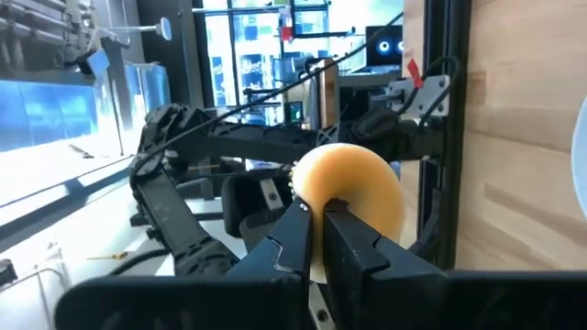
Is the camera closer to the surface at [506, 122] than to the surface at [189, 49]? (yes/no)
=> Yes.
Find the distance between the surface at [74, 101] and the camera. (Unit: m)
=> 2.836
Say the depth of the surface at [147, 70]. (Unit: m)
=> 3.780
